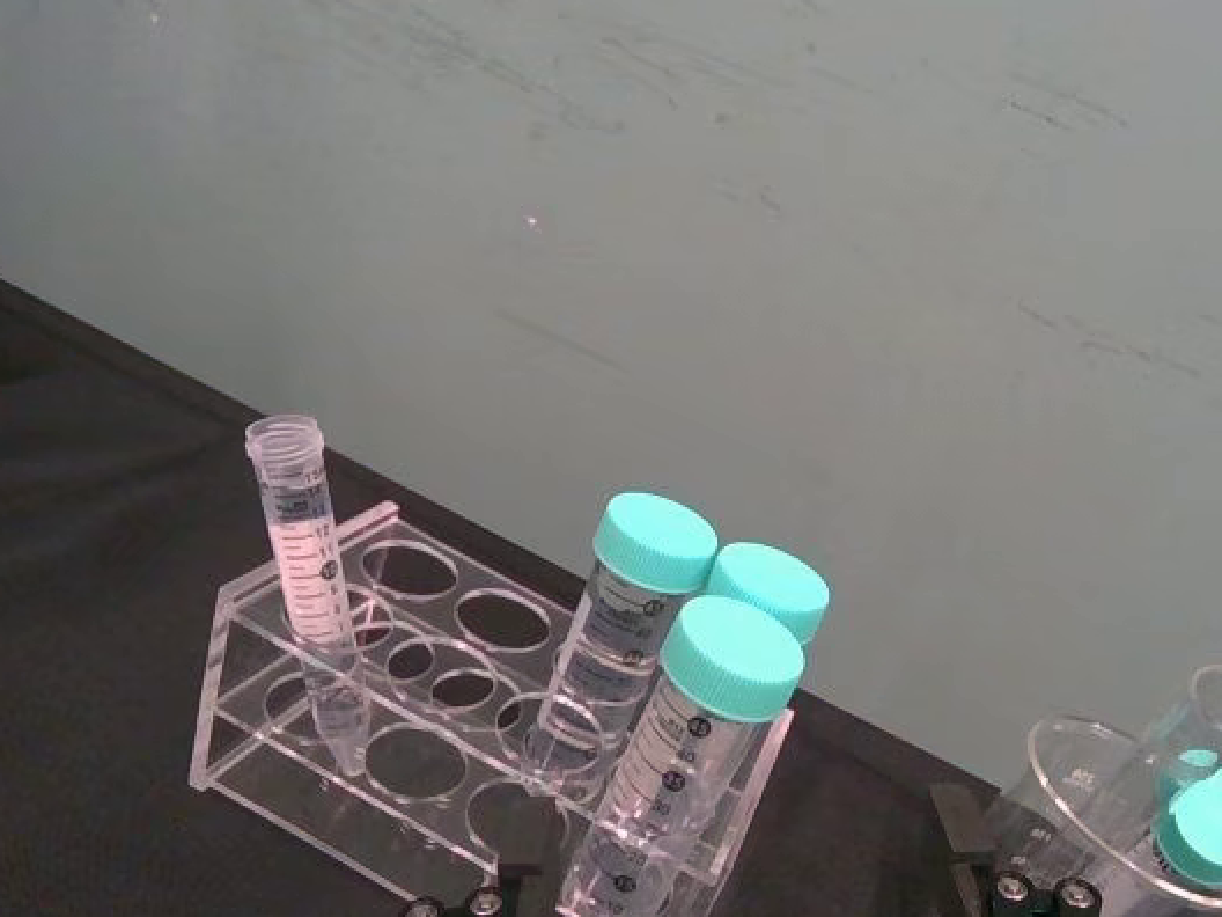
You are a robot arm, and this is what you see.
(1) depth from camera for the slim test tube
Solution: 0.242 meters.
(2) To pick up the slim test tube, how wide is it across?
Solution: 0.016 meters.
